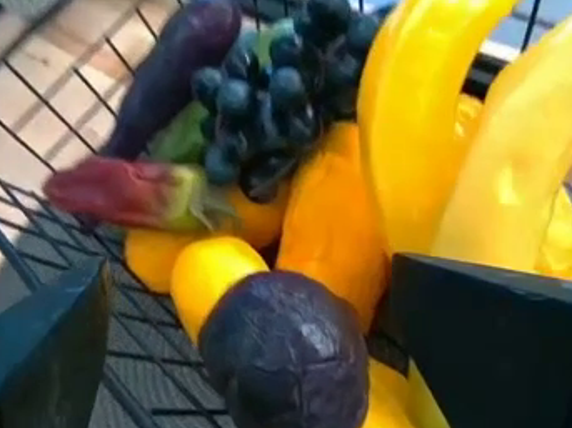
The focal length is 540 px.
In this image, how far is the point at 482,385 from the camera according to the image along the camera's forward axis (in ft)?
0.276

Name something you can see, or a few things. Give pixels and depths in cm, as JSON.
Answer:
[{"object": "plum", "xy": [287, 358], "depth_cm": 16.8}]

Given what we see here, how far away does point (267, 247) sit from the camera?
27.8 cm

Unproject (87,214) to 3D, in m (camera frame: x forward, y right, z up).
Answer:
(0.278, -0.107, 0.000)

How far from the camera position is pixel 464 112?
21.5 cm

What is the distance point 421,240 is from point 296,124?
71 millimetres

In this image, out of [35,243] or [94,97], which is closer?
[35,243]

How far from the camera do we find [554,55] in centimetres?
17.1

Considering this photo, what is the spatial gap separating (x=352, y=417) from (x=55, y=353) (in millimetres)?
127

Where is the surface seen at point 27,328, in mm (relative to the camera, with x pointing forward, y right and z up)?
(68, -34, -15)

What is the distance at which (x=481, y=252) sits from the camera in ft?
0.597

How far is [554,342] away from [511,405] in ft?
0.042

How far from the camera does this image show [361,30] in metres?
0.232

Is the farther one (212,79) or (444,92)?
(212,79)

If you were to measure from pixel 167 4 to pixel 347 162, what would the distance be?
0.908ft

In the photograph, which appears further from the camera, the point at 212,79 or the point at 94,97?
the point at 94,97

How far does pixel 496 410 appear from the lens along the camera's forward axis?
0.082 meters

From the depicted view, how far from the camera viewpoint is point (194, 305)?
228 mm
